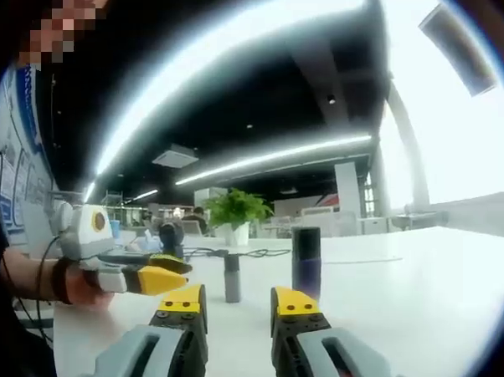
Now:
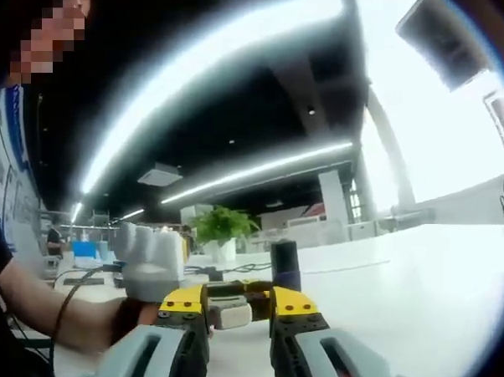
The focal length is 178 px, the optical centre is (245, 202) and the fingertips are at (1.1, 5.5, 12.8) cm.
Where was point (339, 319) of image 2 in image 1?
[340, 317]
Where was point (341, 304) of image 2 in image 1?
[347, 298]
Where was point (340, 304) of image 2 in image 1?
[346, 298]
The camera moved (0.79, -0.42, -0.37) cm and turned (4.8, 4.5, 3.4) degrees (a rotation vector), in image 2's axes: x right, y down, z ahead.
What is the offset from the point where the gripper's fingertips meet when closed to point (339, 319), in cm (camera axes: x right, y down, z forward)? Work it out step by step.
Same point in image 1: (340, 317)
Lens distortion: too large to triangulate
Depth ≈ 18.9 cm
Right of the camera ≈ 13.7 cm
Down from the camera ≈ 17.1 cm
From the fingertips = (right, down, depth) - fingertips = (13.7, 17.1, 18.9) - (1.1, 5.5, 12.8) = (12.6, 11.6, 6.1) cm
Is that point where the fingertips would close? no
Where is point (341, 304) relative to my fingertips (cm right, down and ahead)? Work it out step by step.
Same point in image 1: (347, 298)
Lens distortion: too large to triangulate
Depth ≈ 23.3 cm
Right of the camera ≈ 16.4 cm
Down from the camera ≈ 17.4 cm
From the fingertips = (right, down, depth) - fingertips = (16.4, 17.4, 23.3) - (1.1, 5.5, 12.8) = (15.3, 11.9, 10.5) cm
Is that point where the fingertips would close? no
